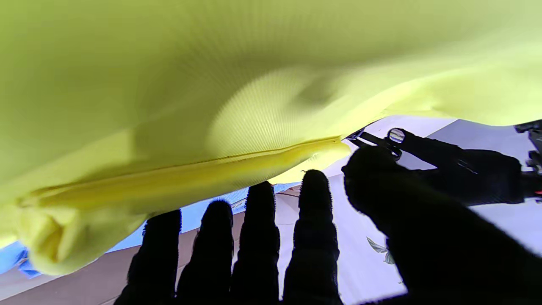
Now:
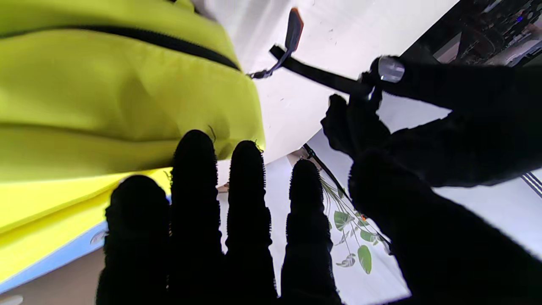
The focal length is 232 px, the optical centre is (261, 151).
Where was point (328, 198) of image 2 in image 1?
hidden
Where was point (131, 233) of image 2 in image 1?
on the gripper
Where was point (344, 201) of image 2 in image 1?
hidden
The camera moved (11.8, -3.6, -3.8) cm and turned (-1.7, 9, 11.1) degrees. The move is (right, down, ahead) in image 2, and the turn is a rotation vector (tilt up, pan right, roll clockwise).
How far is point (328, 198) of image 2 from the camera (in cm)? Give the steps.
Same point in image 1: hidden, so can't triangulate
Depth ≈ 102.7 cm
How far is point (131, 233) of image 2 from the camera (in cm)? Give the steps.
Same point in image 1: it moves with the camera, so can't triangulate
Depth ≈ 7.1 cm
